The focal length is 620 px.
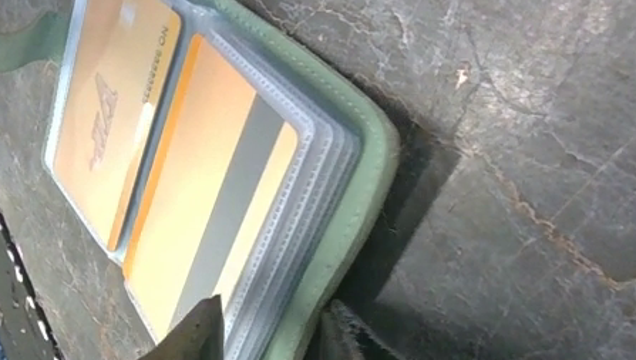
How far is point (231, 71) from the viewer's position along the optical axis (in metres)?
0.15

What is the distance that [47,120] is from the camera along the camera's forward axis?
10.20 inches

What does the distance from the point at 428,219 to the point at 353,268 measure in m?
0.03

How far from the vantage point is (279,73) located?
0.14m

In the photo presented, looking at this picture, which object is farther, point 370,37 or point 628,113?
point 370,37

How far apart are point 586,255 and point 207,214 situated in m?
0.09

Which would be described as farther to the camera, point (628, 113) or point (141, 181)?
point (141, 181)

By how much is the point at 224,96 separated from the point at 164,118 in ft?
0.09

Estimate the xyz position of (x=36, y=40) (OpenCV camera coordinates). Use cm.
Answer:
(-10.9, -5.4, 23.7)

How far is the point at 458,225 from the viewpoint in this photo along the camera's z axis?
13.1 cm

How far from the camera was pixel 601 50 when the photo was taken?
0.366 feet

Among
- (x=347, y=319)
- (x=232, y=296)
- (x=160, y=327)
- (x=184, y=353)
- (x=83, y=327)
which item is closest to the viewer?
(x=184, y=353)

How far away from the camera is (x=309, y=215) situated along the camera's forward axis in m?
0.14

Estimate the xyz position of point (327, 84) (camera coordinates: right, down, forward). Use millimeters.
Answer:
(2, -21, 143)

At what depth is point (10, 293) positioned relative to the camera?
0.996ft

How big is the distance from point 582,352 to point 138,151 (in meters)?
0.13

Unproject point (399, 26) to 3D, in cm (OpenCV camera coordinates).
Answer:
(1.7, -3.3, 13.8)

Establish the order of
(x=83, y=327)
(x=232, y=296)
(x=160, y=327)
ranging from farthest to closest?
1. (x=83, y=327)
2. (x=160, y=327)
3. (x=232, y=296)

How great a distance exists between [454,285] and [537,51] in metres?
0.05

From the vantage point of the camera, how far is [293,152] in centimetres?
13.2

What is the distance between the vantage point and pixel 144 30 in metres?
0.17

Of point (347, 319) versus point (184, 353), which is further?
point (347, 319)

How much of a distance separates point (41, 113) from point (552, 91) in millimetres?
219
